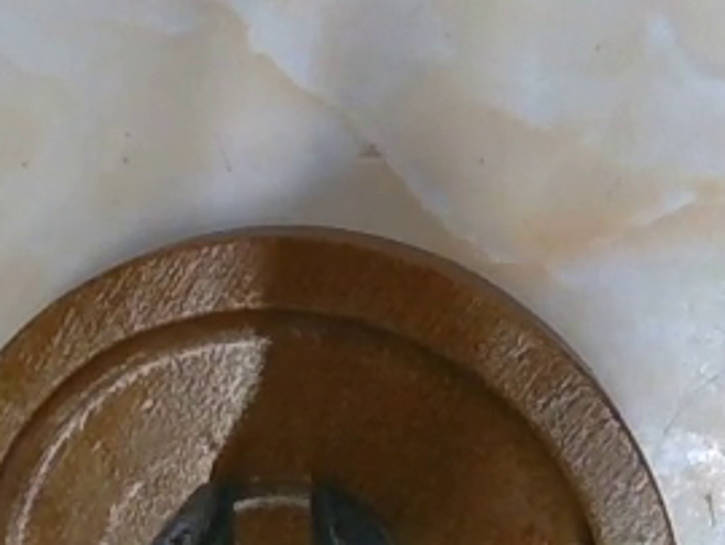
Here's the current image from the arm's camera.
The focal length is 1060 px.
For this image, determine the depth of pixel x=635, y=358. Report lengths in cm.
about 14.6cm

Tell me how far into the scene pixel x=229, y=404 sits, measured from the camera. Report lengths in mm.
about 146mm

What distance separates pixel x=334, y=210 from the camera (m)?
about 0.147m

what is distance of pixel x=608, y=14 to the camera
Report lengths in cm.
about 14.0cm

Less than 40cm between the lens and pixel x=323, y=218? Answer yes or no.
yes

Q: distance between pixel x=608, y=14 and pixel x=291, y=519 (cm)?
about 8.0cm

